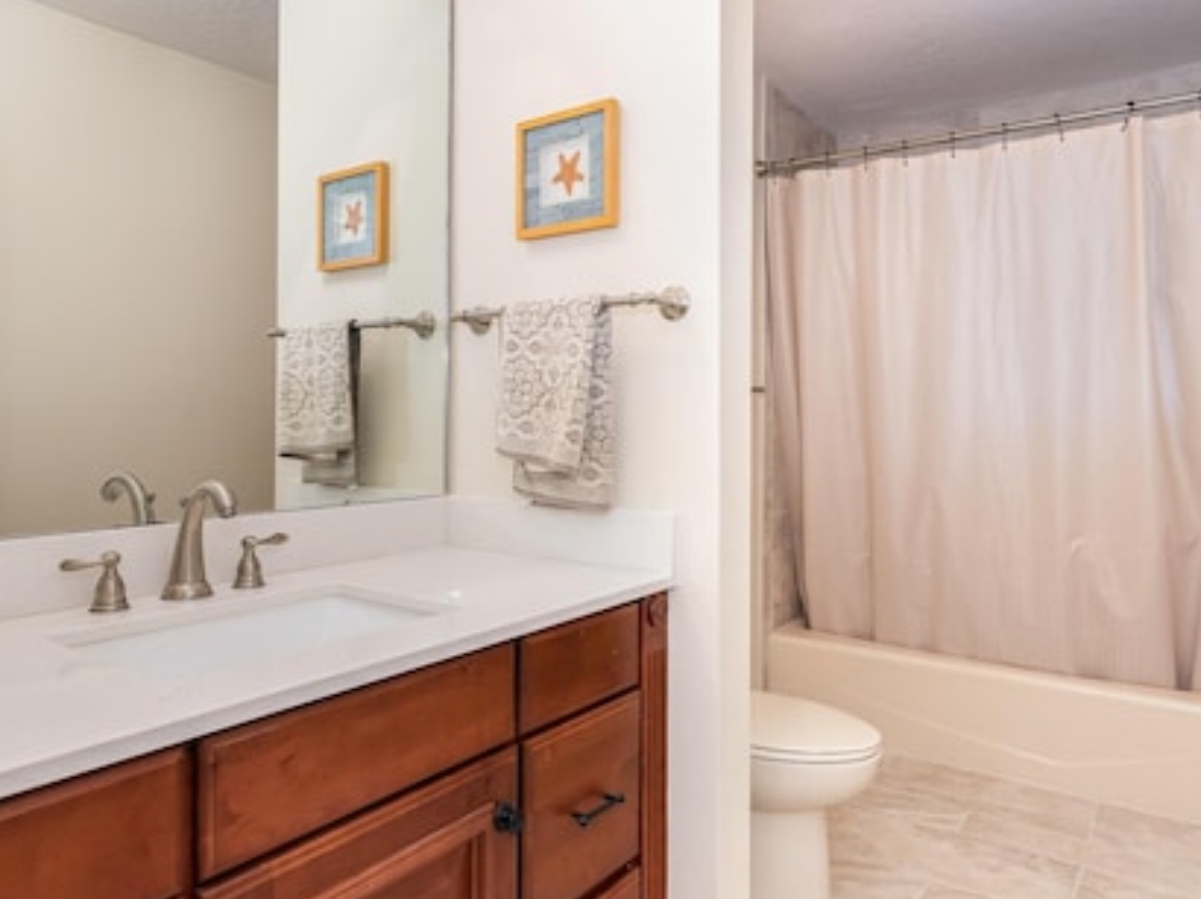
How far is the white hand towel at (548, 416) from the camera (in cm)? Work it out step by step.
Edge pixels: (555, 299), (555, 506)
Actual size ≈ 35.9 cm
Size in pixels = 506 − 299 = 207 px
Focal length ≈ 860 px
Distance from the camera = focal length × actual size ÷ size in pixels = 860 × 35.9 ÷ 207 = 149.1 cm
